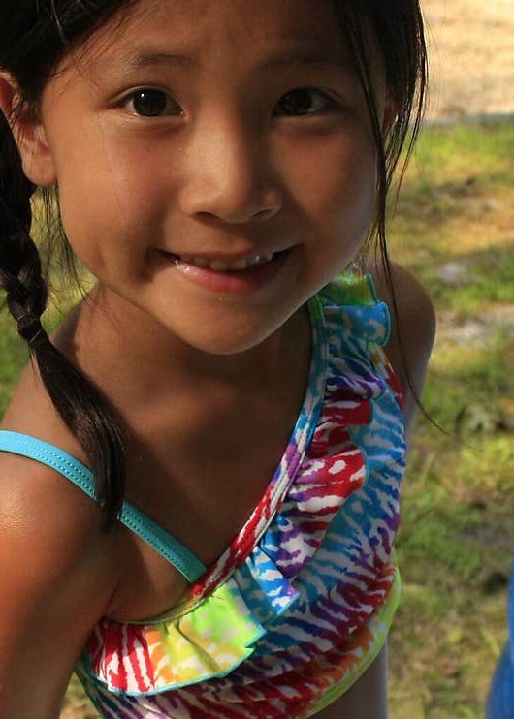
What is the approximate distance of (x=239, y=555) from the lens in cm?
137

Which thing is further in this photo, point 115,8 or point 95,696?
point 95,696

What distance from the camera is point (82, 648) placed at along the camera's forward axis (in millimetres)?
1371

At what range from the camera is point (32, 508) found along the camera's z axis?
123cm

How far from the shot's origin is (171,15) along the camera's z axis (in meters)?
1.12

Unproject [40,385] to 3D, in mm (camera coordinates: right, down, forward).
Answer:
(-205, 24, 1306)

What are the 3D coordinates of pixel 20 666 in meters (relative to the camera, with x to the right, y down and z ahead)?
(-0.22, 0.29, 1.31)

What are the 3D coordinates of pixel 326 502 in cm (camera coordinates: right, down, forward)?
(7, 14, 139)

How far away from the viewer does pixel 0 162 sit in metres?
1.41

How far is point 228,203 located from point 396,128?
32 centimetres

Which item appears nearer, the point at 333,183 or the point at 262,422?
the point at 333,183

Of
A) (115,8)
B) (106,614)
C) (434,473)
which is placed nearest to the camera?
(115,8)

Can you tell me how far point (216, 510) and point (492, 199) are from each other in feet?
11.2

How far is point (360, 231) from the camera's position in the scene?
1.24m

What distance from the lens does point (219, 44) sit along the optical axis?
1120 millimetres

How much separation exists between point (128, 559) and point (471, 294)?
2845 millimetres

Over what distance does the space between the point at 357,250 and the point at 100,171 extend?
263 millimetres

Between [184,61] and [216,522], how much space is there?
48 centimetres

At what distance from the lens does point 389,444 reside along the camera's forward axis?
4.91 ft

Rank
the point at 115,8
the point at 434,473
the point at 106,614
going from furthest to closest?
1. the point at 434,473
2. the point at 106,614
3. the point at 115,8

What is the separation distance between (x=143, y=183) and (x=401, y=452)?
0.51 m

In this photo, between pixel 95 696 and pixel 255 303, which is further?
pixel 95 696

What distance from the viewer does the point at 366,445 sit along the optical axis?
4.84 ft
